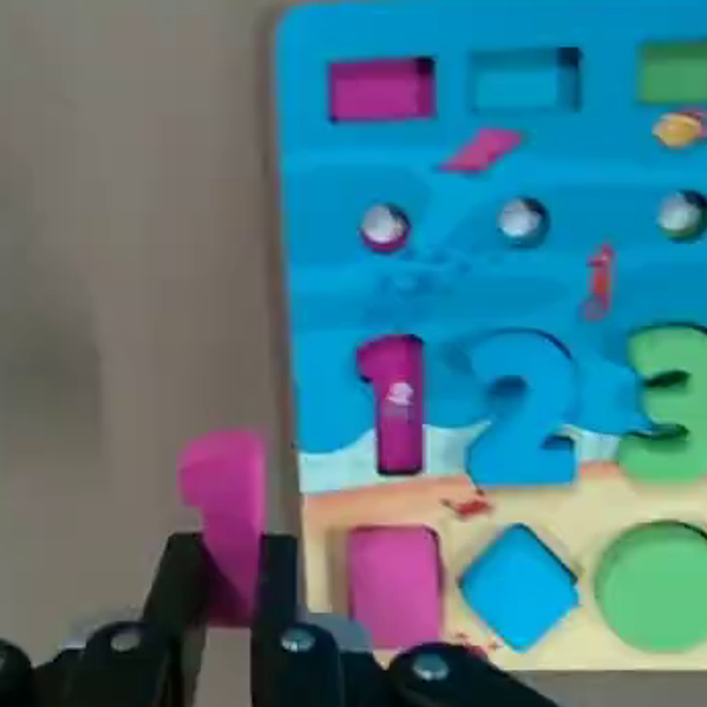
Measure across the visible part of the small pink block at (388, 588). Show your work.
True span ≈ 2.4 cm
Endpoints: (349, 588), (441, 588)
Span in pixels = 441 − 349 = 92 px
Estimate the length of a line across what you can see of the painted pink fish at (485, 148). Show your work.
True span ≈ 1.6 cm
Endpoints: (452, 171), (510, 132)
Span in pixels = √((510 − 452)² + (171 − 132)²) = 70 px
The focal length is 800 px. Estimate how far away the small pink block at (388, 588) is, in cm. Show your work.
Depth = focal length × true span / span in pixels = 800 × 2.4 / 92 = 20.9 cm
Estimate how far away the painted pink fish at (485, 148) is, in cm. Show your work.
Depth = focal length × true span / span in pixels = 800 × 1.6 / 70 = 18.3 cm
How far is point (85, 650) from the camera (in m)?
0.107
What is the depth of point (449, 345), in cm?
19.8
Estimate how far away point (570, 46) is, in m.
0.179
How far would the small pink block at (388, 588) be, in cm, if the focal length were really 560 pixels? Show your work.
Depth = focal length × true span / span in pixels = 560 × 2.4 / 92 = 14.6 cm
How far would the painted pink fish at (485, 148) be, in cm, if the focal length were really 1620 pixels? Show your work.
Depth = focal length × true span / span in pixels = 1620 × 1.6 / 70 = 37.0 cm
